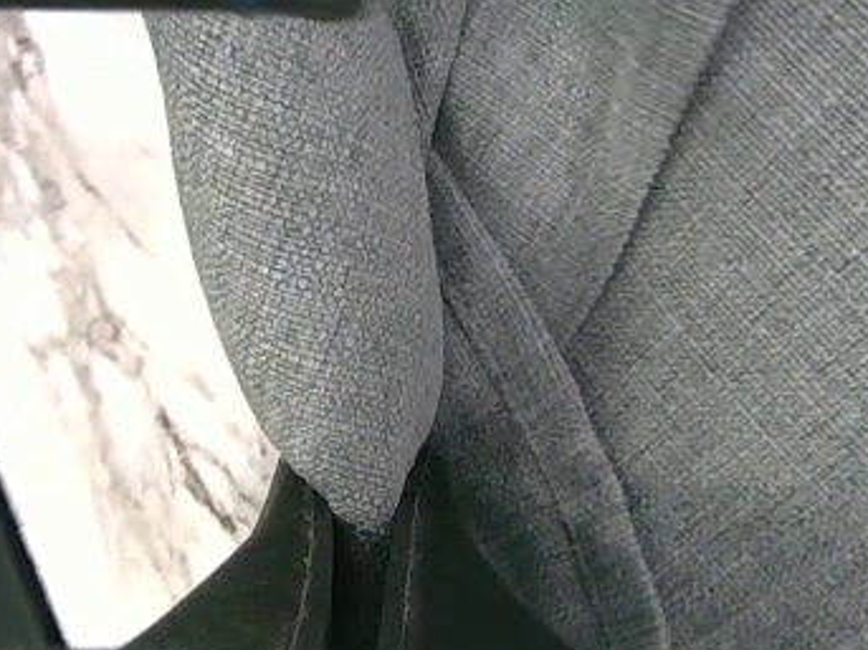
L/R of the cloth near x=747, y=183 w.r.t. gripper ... right
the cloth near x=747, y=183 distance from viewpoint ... 12.3 centimeters
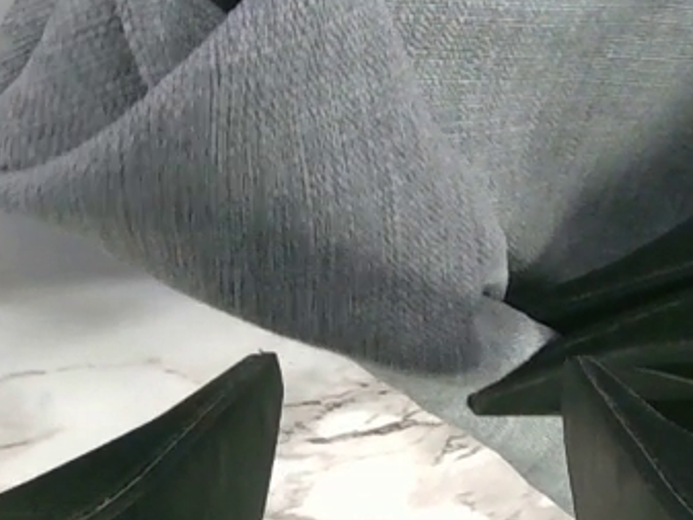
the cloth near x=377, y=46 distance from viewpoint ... 12.2 centimeters
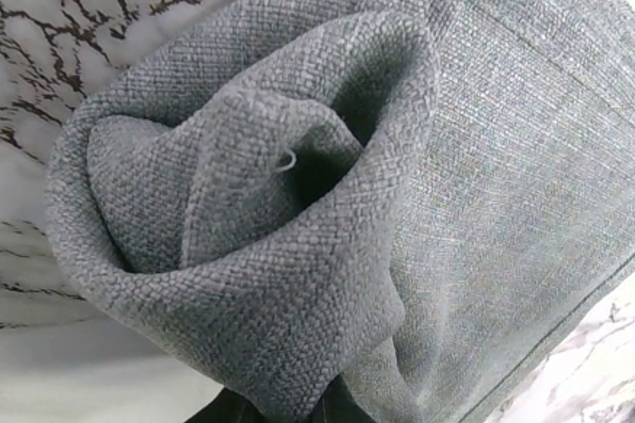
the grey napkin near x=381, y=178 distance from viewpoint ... 9.6 centimeters
